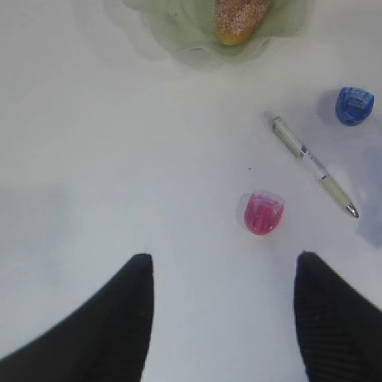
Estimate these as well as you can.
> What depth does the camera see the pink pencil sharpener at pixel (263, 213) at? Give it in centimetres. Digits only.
40.9
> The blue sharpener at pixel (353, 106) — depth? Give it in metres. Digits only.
0.430
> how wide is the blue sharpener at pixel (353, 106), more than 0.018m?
Yes.
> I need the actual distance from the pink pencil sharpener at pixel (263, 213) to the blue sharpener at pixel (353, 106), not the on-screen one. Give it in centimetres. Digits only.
15.5
